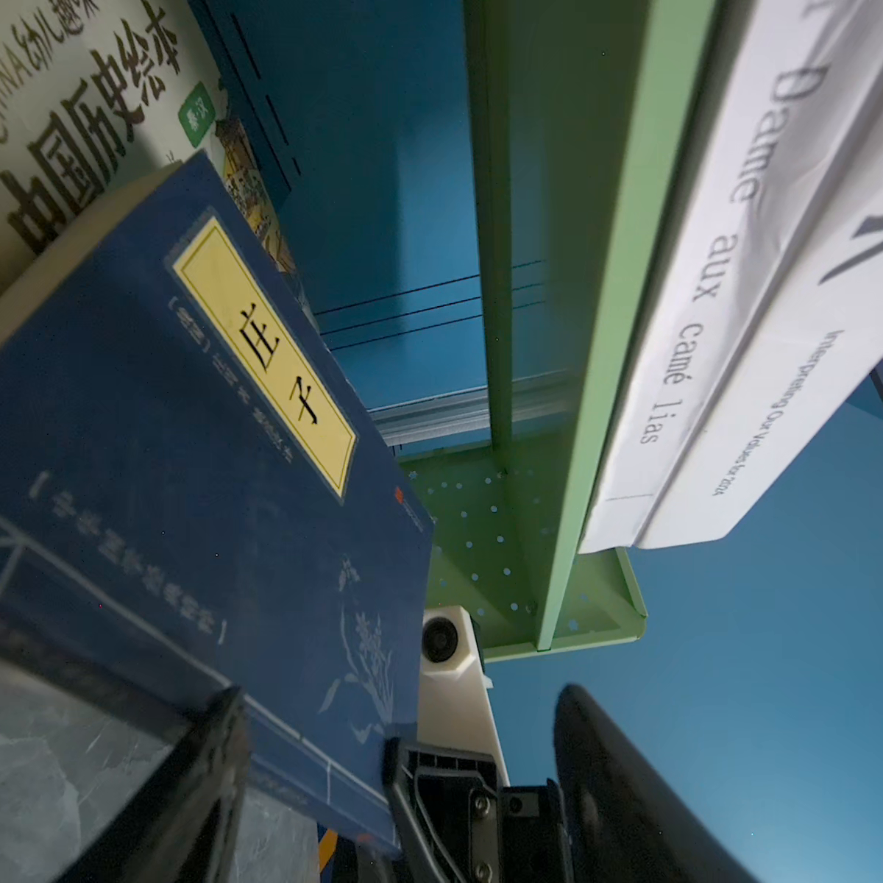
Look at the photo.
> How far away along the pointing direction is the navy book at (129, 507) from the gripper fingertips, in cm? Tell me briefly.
The axial distance from the jaws to the navy book at (129, 507) is 2.0cm.
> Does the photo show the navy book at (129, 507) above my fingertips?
Yes.
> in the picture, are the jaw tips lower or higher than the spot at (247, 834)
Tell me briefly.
In the picture, the jaw tips appear higher than the spot at (247, 834).
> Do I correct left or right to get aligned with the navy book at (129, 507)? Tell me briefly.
To grasp the navy book at (129, 507), the jaws have to slide left.
